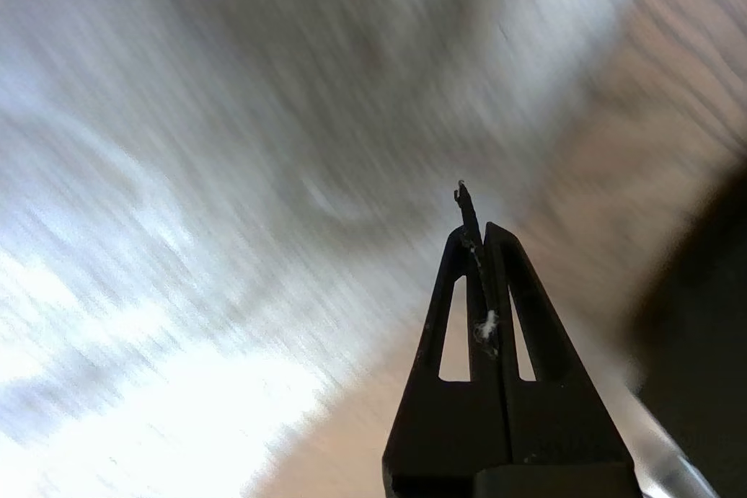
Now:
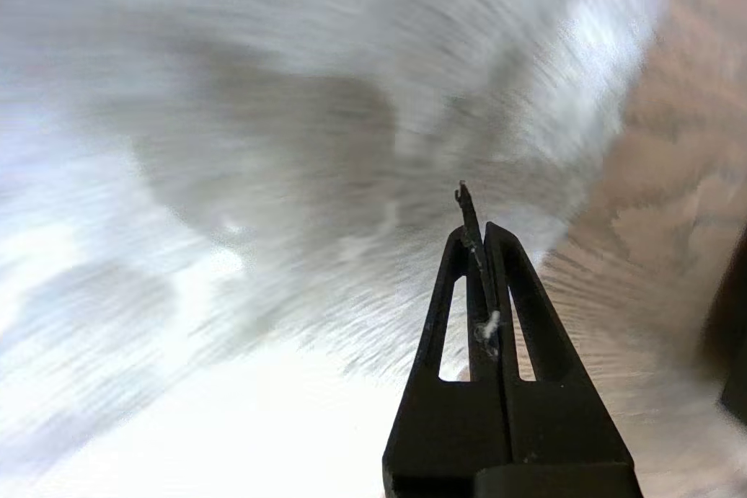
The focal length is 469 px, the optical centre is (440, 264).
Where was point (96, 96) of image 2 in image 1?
out of view
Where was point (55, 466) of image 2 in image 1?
out of view
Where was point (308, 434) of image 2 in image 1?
[187, 427]
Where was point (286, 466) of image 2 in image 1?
[161, 459]
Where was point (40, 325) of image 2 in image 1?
out of view
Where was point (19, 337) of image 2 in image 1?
out of view
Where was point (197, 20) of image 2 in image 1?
out of view
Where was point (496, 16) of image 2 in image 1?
out of view
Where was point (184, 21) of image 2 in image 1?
out of view
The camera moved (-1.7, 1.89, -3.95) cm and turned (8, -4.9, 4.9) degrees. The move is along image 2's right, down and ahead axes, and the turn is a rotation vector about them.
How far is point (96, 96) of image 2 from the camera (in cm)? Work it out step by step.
Same point in image 1: out of view, so can't triangulate
Depth by eye ≈ 12.5 cm
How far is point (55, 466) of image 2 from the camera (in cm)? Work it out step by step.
Same point in image 1: out of view, so can't triangulate
Depth by eye ≈ 17.4 cm
